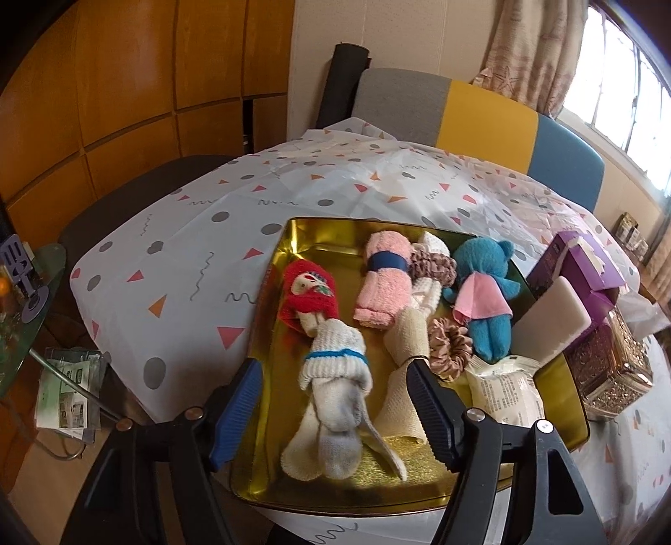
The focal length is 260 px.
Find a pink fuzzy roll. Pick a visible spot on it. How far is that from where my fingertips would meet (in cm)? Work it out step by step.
Where the fingertips would meet: pixel (332, 359), depth ≈ 13.1 cm
Pink fuzzy roll: pixel (385, 294), depth ≈ 21.9 cm
Ahead = object depth − fingertip depth = 21.9 − 13.1 = 8.8 cm
Right of the fingertips ≈ 4.5 cm
Down from the fingertips ≈ -3.3 cm
Straight-line distance = √(ahead² + right² + down²) = √(8.8² + 4.5² + (-3.3)²) = 10.4 cm
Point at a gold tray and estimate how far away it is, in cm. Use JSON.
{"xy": [331, 243], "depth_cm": 31.2}
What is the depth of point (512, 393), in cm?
16.0
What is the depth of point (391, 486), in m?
0.142
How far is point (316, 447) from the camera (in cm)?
14.0
